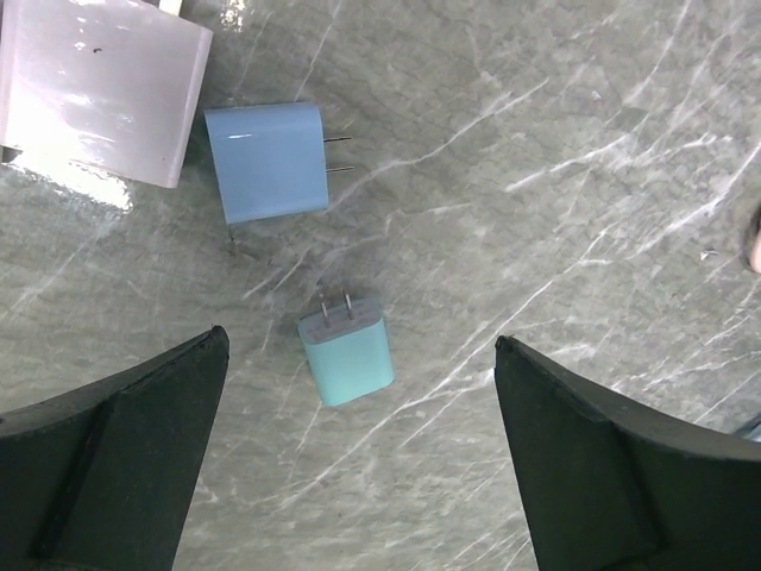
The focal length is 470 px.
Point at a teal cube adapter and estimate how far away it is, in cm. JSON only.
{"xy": [345, 339], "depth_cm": 22.7}
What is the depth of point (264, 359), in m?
0.249
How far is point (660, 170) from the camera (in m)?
0.287
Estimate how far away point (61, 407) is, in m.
0.084
